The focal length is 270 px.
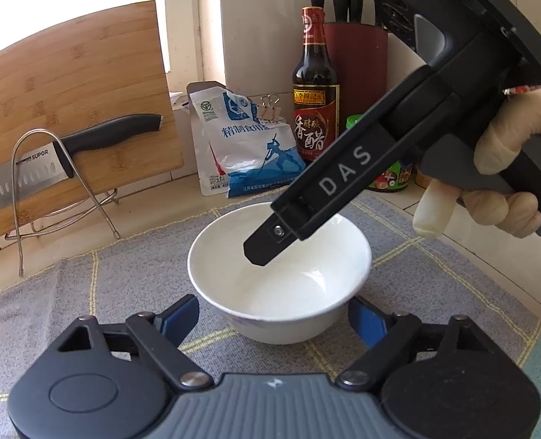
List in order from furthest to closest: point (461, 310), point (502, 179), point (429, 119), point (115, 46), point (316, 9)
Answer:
1. point (316, 9)
2. point (115, 46)
3. point (461, 310)
4. point (502, 179)
5. point (429, 119)

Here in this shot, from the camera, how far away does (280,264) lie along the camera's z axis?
0.21 meters

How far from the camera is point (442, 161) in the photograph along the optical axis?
99mm

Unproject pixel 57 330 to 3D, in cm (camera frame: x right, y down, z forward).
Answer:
(-18.2, 9.1, 16.4)

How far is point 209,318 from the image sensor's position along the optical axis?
185 mm

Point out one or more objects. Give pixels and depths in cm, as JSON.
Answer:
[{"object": "grey cloth", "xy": [94, 280], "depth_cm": 21.9}, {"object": "white bowl", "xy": [278, 277], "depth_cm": 20.4}]

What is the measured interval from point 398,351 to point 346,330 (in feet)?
0.36

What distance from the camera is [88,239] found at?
0.903 ft

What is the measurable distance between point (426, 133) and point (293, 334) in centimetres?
11.2

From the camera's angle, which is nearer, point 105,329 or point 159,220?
point 105,329

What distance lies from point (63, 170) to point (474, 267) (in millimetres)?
435

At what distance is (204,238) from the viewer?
0.18 meters

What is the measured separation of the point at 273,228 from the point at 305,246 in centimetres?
8.9

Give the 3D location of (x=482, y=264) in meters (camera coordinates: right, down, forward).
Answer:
(0.212, 0.041, 0.209)

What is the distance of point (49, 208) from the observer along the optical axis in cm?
23.5

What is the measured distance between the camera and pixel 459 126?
0.09 meters

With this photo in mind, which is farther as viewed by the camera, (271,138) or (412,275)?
(271,138)

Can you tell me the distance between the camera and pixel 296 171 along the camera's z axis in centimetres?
35.1
